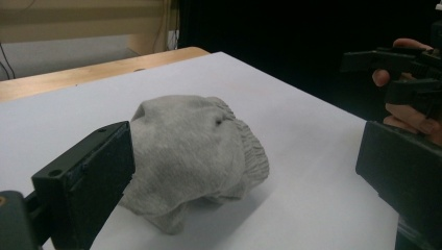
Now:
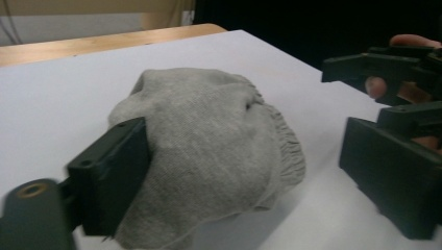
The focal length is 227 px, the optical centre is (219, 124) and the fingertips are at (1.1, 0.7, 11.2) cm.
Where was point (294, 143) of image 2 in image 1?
[258, 148]
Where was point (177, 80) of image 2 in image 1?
[167, 108]
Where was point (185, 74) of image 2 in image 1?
[172, 103]
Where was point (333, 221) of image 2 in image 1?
[297, 209]
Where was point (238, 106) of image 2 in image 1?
[208, 123]
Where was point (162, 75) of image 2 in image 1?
[156, 105]
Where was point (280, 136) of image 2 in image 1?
[247, 143]
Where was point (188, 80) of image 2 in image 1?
[174, 107]
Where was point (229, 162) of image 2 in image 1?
[202, 157]
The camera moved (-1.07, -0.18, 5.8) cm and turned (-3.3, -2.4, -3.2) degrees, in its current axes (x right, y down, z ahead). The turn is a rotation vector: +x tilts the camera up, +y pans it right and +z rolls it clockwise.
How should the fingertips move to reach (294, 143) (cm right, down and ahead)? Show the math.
In image 1: (258, 148)
Lens distortion: small
With the camera's turn undone = (258, 148) rotated by (3.3, 2.4, 3.2) degrees = (267, 137)
Shift in x = 267 - 294 = -27 px
Pixels from centre = 267 - 219 = 48 px
Depth = (focal length * move right - pixels from centre * move ahead) / shift = (227 * (-1.07) - 48 * 5.8) / (-27) = (-242.89 - 278.4) / (-27) = -521.29 / (-27) = 19.3 cm
Right of the camera = (x - centre x) * depth / focal length = (294 - 219) * 19.3 / 227 = 6.4 cm
Down from the camera = (y - centre y) * depth / focal length = (143 - 124) * 19.3 / 227 = 1.6 cm
Offset = (right, down, depth) - fingertips = (6.4, 1.6, 19.3) - (1.1, 0.7, 11.2) = (5.3, 0.9, 8.1) cm
Would closing now pinch that exact spot? no
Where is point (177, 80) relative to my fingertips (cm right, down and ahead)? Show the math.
In image 1: (167, 108)
Lens distortion: small
With the camera's turn undone = (167, 108) rotated by (3.3, 2.4, 3.2) degrees = (178, 92)
Shift in y = 92 - 80 = 12 px
Pixels from centre = 92 - 124 = -32 px
Depth = (focal length * move down - pixels from centre * move ahead) / shift = (227 * (-0.18) - (-32) * 5.8) / 12 = (-40.86 - (-185.6)) / 12 = 144.74 / 12 = 12.1 cm
Right of the camera = (x - centre x) * depth / focal length = (177 - 219) * 12.1 / 227 = -2.2 cm
Down from the camera = (y - centre y) * depth / focal length = (80 - 124) * 12.1 / 227 = -2.3 cm
Offset = (right, down, depth) - fingertips = (-2.2, -2.3, 12.1) - (1.1, 0.7, 11.2) = (-3.3, -3.0, 0.9) cm
Would closing now pinch that exact spot? no
